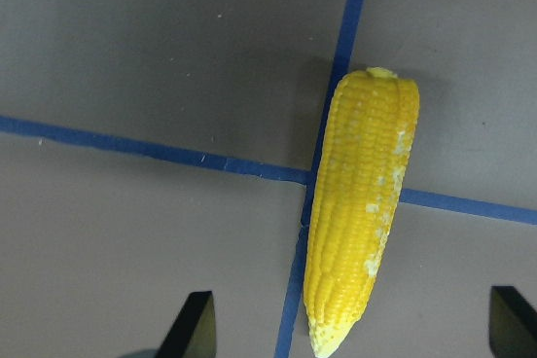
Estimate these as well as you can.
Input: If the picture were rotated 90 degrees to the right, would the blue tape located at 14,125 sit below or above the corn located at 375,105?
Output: above
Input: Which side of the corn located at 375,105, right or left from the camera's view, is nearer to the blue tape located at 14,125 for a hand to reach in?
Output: left
